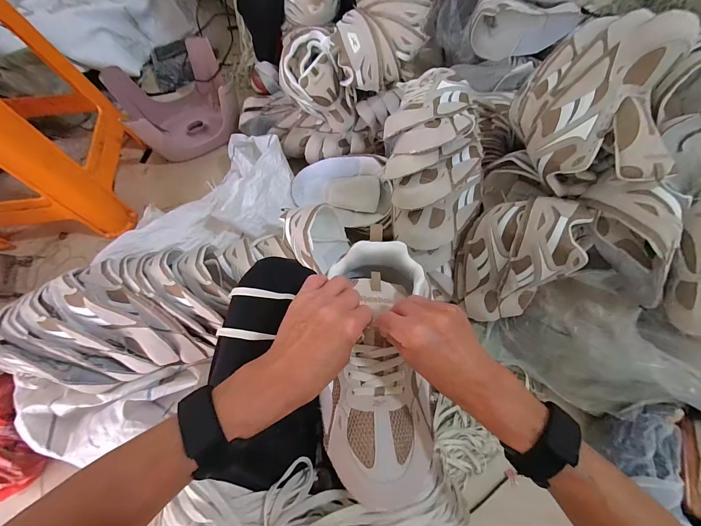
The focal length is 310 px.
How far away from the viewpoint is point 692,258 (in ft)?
1.63

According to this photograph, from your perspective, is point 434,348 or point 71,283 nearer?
point 434,348

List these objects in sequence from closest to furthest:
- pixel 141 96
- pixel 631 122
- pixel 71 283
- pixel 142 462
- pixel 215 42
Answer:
pixel 142 462
pixel 631 122
pixel 71 283
pixel 141 96
pixel 215 42

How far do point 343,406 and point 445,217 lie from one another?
1.329 feet

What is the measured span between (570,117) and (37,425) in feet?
3.28

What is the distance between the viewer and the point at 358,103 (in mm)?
776

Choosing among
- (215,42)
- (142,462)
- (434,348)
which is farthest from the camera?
(215,42)

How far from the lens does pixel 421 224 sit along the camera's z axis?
0.57 metres

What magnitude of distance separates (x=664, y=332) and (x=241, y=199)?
893 millimetres

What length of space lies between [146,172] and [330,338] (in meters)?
0.93

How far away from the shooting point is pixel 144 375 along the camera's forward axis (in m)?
0.54

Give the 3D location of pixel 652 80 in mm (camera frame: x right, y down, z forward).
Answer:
(433, -262, 438)

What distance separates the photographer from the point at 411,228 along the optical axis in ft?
1.89

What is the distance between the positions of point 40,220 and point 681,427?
1.52 metres

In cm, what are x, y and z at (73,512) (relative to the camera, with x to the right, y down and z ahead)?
(-14.9, 13.4, 16.5)

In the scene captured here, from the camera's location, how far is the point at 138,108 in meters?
0.88

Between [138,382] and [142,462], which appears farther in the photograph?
[138,382]

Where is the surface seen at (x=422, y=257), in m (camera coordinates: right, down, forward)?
(0.144, -0.012, 0.613)

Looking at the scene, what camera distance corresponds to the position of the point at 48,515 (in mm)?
163

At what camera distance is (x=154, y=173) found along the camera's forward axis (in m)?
0.90

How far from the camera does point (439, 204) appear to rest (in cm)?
58.2

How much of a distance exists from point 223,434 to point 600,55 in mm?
689

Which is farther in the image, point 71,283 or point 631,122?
point 71,283
